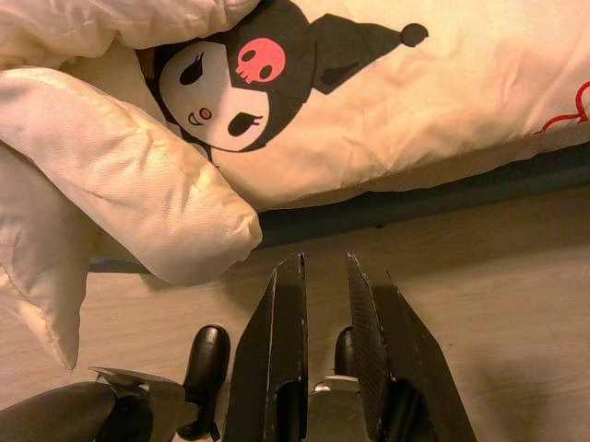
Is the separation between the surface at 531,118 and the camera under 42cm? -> yes
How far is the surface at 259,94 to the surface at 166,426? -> approximately 428mm
